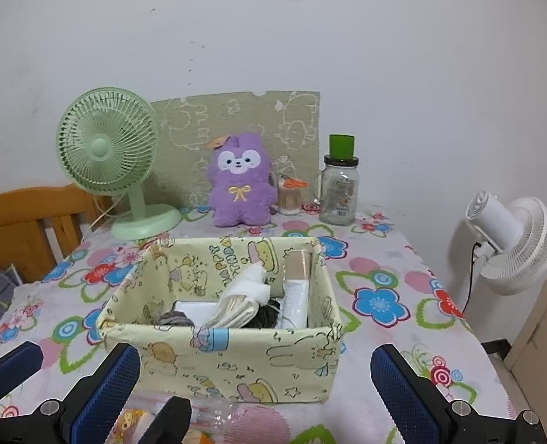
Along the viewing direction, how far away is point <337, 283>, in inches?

It's about 15.7 inches away.

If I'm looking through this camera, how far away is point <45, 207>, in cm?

I'd say 66.5 centimeters.

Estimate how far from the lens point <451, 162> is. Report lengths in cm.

Close to 67.6 centimeters.

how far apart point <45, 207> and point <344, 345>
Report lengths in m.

The distance is about 0.872 meters.

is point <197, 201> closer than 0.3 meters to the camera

Nope

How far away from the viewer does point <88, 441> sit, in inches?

That's 2.0 inches.

